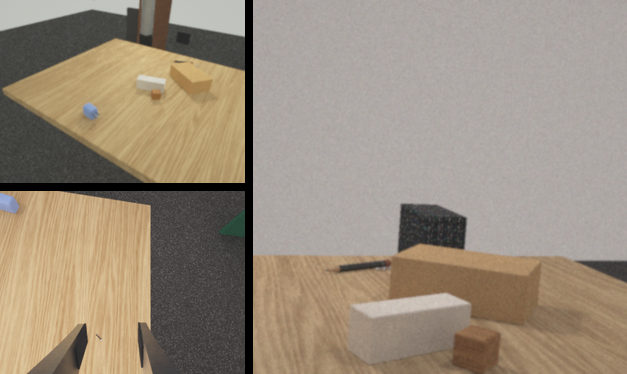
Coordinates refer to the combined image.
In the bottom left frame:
(1) What depth does the camera see the spot at pixel column 121, row 297 at? I need it in inches. No need to be exact.
Solution: 17 inches.
(2) What depth does the camera see the spot at pixel column 69, row 191 at? I need it in inches. No need to be exact.
Solution: 63 inches.
(3) What depth does the camera see the plug at column 6, row 202 at? I need it in inches. No need to be exact.
Solution: 16 inches.
(4) What depth does the camera see the spot at pixel column 57, row 273 at? I need it in inches. No need to be exact.
Solution: 17 inches.
(5) What depth does the camera see the spot at pixel column 4, row 264 at? I need it in inches. No need to be exact.
Solution: 16 inches.
(6) What depth does the camera see the spot at pixel column 231, row 259 at? I need it in inches. No need to be exact.
Solution: 65 inches.
(7) Tell me how far into the scene the spot at pixel column 237, row 365 sits, measured from the camera. I need it in inches. No need to be exact.
Solution: 54 inches.
(8) Would you say the spot at pixel column 183, row 322 lies more than 100 inches from where the camera is? Yes or no?
Solution: No.
